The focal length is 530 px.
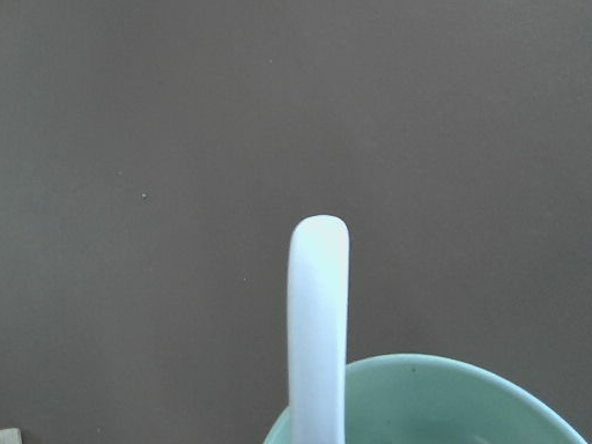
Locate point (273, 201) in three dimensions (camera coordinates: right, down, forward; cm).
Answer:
(-1.3, -1.1, 29.7)

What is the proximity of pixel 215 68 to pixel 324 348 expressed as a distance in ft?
0.767

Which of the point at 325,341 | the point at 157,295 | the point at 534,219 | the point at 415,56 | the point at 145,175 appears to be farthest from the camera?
the point at 145,175

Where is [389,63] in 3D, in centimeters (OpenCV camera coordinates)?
(4.9, -8.4, 28.3)

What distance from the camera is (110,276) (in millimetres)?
341

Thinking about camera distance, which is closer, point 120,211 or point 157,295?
point 157,295

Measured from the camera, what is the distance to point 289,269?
16.4 cm

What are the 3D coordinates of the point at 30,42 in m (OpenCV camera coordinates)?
(-0.221, -0.150, 0.432)

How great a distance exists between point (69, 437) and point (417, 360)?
242 mm

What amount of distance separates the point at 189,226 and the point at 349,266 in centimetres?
10.6

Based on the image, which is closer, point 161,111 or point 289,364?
point 289,364

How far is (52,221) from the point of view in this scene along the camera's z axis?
1.233ft

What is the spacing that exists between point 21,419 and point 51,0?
0.326 m

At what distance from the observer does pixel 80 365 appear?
33.7 centimetres

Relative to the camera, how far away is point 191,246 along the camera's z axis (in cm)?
31.7

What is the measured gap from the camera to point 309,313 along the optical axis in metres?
0.155

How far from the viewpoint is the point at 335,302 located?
0.519 ft

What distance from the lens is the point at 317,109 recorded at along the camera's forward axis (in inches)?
11.68

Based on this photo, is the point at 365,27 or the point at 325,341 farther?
the point at 365,27

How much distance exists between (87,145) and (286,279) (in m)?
0.190

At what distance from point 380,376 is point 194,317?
0.135 meters

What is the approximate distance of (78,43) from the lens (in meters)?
0.404

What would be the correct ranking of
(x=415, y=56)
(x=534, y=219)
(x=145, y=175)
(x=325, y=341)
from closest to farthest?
(x=325, y=341) → (x=534, y=219) → (x=415, y=56) → (x=145, y=175)
